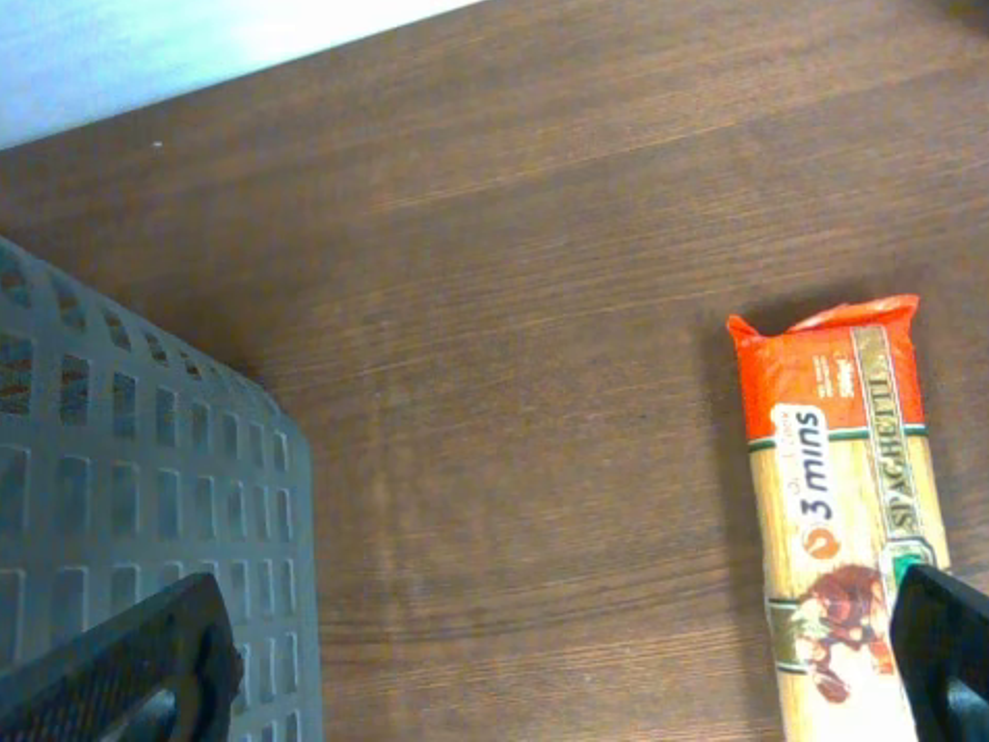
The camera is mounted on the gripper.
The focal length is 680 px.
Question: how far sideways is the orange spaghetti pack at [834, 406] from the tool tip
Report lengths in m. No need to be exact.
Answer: 0.13 m to the right

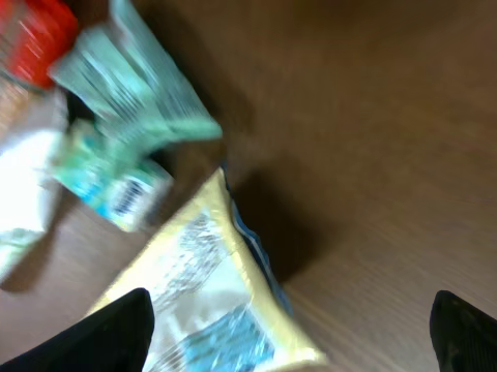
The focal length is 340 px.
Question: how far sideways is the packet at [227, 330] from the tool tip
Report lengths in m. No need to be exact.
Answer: 0.04 m to the left

